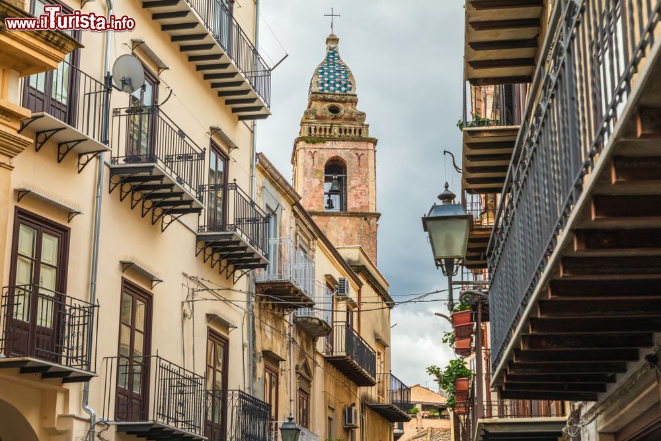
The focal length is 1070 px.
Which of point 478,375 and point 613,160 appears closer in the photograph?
point 613,160

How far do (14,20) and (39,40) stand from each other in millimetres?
340

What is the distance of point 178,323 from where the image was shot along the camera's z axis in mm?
16953

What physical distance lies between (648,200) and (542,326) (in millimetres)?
2561

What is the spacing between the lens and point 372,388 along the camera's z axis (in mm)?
35688

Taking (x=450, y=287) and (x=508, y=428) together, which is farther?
(x=508, y=428)

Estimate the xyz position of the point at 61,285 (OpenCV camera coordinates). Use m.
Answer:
(-3.27, 0.80, 13.05)

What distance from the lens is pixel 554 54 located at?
7039 millimetres

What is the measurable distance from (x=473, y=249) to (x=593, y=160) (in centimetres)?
1179

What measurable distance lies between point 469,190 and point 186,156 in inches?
177

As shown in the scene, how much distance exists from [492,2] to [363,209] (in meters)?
36.6

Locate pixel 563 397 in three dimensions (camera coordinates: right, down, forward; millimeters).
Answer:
(2332, 1766, 10719)

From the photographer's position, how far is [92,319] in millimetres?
12648

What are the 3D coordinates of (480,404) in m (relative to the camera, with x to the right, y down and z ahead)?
(2.31, 2.82, 16.44)

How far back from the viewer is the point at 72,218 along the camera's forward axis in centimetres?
1342

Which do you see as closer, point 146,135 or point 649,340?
point 649,340

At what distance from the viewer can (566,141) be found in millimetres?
6566

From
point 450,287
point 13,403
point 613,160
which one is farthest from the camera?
point 13,403

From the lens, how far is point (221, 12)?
62.2ft

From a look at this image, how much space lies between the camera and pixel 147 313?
15758 mm

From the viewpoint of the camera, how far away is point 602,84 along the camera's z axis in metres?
5.96

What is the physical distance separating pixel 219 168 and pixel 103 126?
545cm

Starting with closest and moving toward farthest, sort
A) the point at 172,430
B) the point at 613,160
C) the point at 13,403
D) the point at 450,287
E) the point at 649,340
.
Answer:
the point at 613,160 → the point at 649,340 → the point at 450,287 → the point at 13,403 → the point at 172,430
